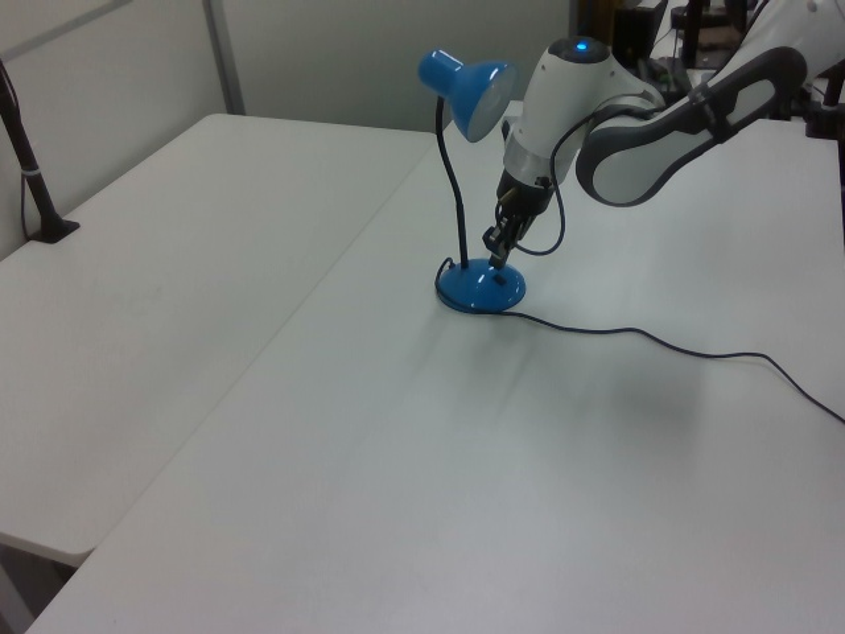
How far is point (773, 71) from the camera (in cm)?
82.5
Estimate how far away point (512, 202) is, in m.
1.08
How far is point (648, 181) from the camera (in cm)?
90.9
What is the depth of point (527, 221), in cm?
113.8
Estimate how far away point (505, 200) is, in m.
1.09
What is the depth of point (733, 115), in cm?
85.6
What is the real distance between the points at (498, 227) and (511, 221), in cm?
2.0
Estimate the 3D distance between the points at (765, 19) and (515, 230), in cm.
41.2
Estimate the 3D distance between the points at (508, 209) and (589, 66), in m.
0.23
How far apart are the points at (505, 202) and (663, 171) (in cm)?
24.4
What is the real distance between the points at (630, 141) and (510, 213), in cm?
23.4
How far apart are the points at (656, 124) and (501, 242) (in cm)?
28.8
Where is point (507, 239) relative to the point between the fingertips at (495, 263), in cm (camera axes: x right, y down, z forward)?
1.1, -3.0, -6.0
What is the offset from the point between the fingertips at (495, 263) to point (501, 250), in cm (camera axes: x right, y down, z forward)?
0.1, -1.4, -7.3
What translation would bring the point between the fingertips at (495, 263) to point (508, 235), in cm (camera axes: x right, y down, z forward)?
1.2, -3.4, -7.2
